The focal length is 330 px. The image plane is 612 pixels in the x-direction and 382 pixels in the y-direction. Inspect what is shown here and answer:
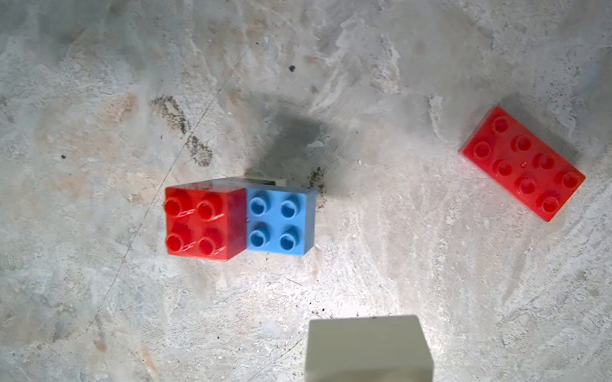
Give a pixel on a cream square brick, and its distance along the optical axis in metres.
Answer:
(368, 356), 0.081 metres

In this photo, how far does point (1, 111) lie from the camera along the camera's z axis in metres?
0.288

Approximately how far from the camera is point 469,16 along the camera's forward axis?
19.3 centimetres

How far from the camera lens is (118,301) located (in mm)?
285

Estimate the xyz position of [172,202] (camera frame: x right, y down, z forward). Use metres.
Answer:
(-0.061, 0.006, 0.170)

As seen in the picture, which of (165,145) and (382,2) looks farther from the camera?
(165,145)

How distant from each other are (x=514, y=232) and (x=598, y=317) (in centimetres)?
7.6

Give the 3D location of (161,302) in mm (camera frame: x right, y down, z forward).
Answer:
(-108, 81, 274)

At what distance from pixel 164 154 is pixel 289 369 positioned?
6.82 inches

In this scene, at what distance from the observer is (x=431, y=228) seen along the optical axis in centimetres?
20.8

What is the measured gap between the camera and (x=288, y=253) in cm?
17.6

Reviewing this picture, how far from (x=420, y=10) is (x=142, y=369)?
1.056 ft

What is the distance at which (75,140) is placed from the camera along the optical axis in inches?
10.87

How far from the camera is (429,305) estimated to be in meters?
0.214

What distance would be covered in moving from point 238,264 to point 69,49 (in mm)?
181

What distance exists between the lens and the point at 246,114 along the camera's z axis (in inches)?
9.42

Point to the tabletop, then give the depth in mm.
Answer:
(393,75), 209 mm

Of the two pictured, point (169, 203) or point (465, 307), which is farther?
point (465, 307)

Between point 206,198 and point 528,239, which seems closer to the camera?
point 206,198
